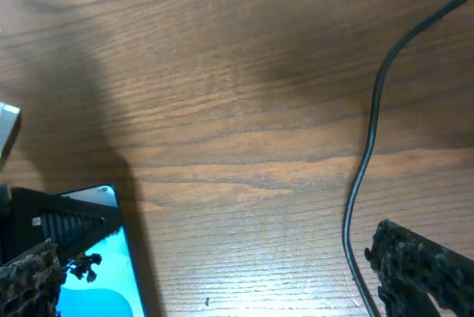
<question>gripper has to go right for the phone at pixel (107, 299)?
A. Yes
B. No</question>
<answer>B. No</answer>
<question>How far must the jaws travel forward to reach the level of the phone at pixel (107, 299)?
A. 4 in
B. 9 in
C. 20 in</question>
<answer>A. 4 in</answer>
